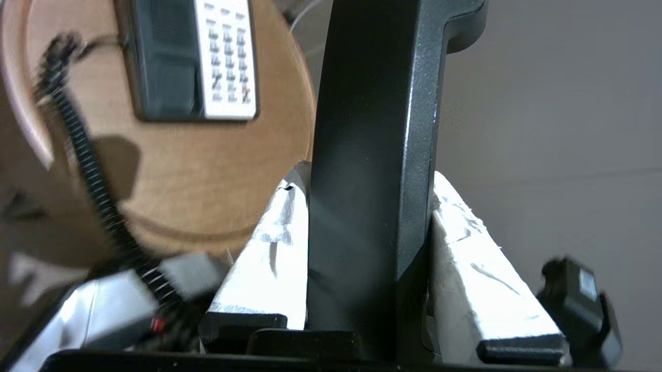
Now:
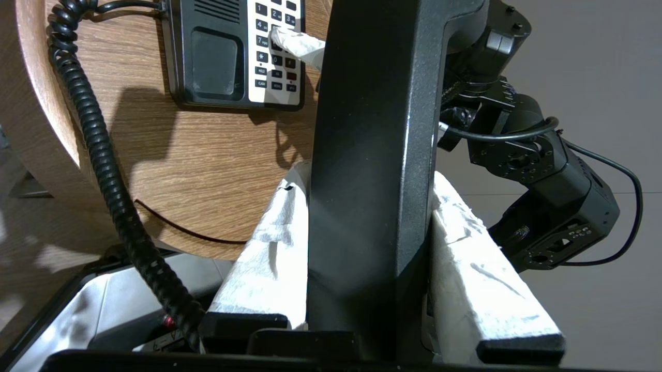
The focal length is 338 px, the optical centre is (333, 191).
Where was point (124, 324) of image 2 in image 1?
[113, 328]
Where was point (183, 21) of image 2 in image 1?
[144, 49]
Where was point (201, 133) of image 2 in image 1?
[168, 143]
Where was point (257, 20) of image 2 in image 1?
[211, 43]
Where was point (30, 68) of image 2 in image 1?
[15, 95]
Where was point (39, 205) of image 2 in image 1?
[29, 224]
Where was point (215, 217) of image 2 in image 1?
[184, 216]
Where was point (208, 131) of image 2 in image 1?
[174, 141]
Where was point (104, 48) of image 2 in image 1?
[78, 75]
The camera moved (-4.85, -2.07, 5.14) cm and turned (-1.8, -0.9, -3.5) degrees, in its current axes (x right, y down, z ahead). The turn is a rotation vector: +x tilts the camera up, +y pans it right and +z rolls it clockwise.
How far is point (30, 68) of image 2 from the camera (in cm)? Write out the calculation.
Same point in image 1: (15, 95)
Lens distortion: small
With the camera's turn undone = (15, 95) rotated by (1.8, 0.9, 3.5) degrees = (28, 66)
Shift in x = 28 - 30 = -2 px, too small to triangulate
Depth by eye: about 22.7 cm
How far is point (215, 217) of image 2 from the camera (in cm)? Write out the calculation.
Same point in image 1: (184, 216)
Lens distortion: small
With the camera's turn undone = (184, 216) rotated by (1.8, 0.9, 3.5) degrees = (190, 196)
Shift in x = 190 - 215 = -25 px
Pixels from centre = 190 - 333 = -143 px
Depth = (focal length * move right - pixels from centre * move ahead) / shift = (338 * (-4.85) - (-143) * 5.14) / (-25) = (-1639.3 - (-735.02)) / (-25) = -904.28 / (-25) = 36.2 cm
